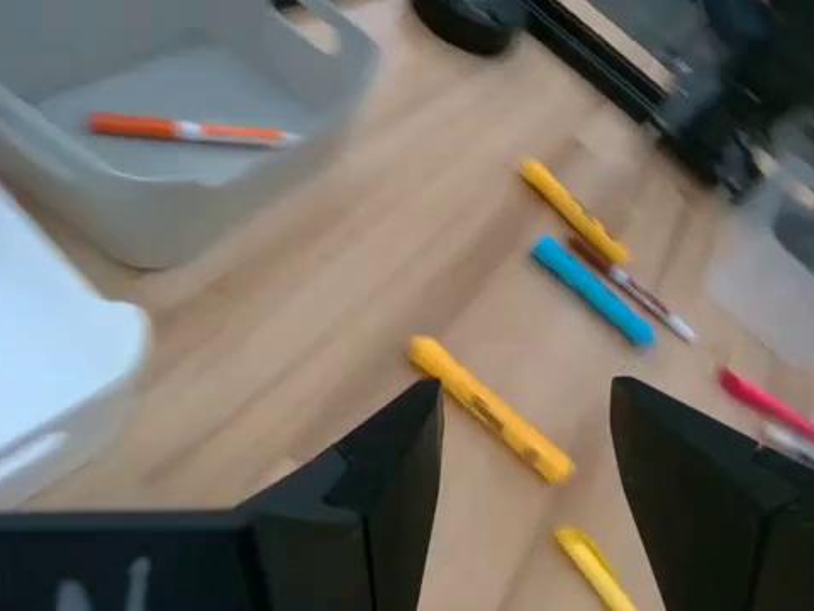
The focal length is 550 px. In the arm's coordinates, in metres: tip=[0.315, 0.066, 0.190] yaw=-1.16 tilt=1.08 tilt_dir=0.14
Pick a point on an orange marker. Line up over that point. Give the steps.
Orange marker: pixel (189, 126)
Going straight down, the gripper lands at: (314, 591)
Gap right in the picture ~ -0.128 m
Gap up in the picture ~ 0.243 m
Picture right, in the arm's axes = (cos(yaw), sin(yaw)) = (cos(-1.16), sin(-1.16)) = (0.399, -0.917)
Picture up, in the arm's axes = (-sin(yaw), cos(yaw)) = (0.917, 0.399)
Move = gap right * picture right + gap up * picture up = -0.128 * (0.399, -0.917) + 0.243 * (0.917, 0.399) = (0.172, 0.214) m
Target = tip + move = (0.315, 0.066) + (0.172, 0.214) = (0.487, 0.280) m
Distance to move = sqrt(0.172**2 + 0.214**2) = 0.275 m
Lined up before moving (within 0.02 m)? 0.275 >= 0.02, so no
